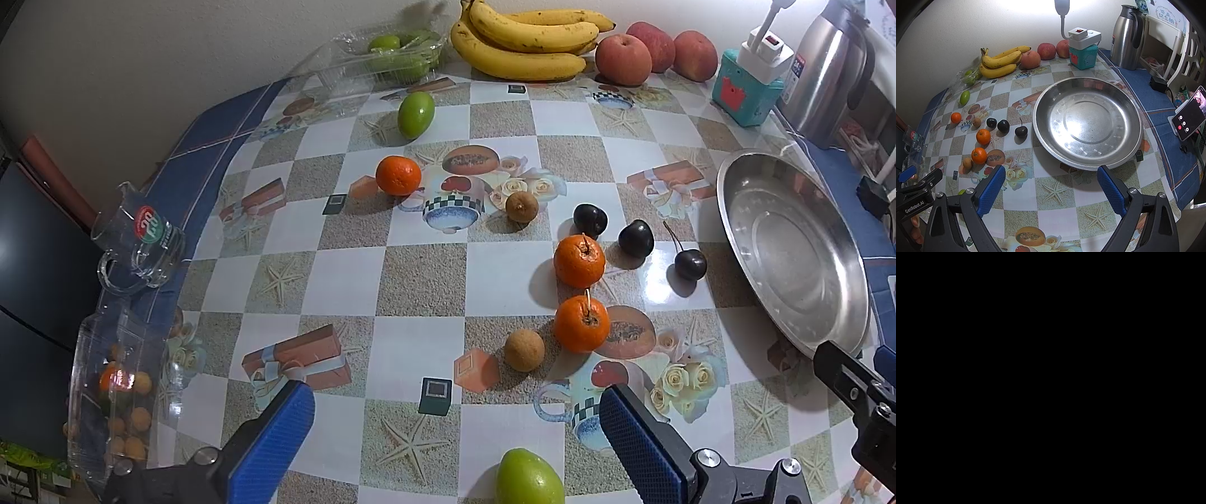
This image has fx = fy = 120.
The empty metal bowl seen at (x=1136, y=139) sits 7.3 inches from the camera.
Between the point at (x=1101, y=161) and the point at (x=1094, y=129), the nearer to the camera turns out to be the point at (x=1101, y=161).
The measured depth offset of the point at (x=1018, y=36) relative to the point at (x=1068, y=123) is 4.4 inches.
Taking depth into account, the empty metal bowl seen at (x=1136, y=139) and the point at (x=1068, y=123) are 5.9 inches apart.
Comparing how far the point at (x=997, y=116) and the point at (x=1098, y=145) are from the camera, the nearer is the point at (x=1098, y=145).
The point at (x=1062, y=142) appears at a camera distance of 9.2 inches.
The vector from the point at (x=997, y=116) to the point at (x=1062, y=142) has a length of 7.2 inches.
